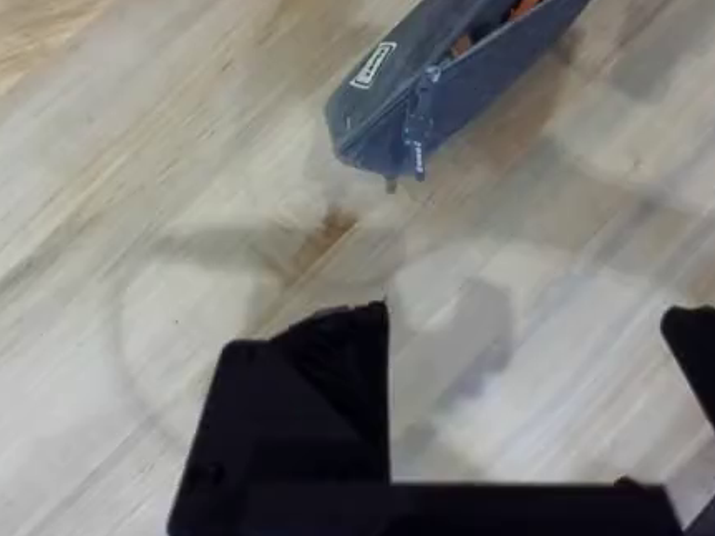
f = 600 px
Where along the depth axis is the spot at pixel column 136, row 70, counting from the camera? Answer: 44 centimeters
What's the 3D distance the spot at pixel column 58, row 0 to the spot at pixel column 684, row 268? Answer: 51 centimeters
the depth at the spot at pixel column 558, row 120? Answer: 47 centimeters
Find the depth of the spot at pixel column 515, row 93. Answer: 47 centimeters
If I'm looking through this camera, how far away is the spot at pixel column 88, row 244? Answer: 43 centimeters
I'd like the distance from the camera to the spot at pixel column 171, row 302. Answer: 43 centimeters
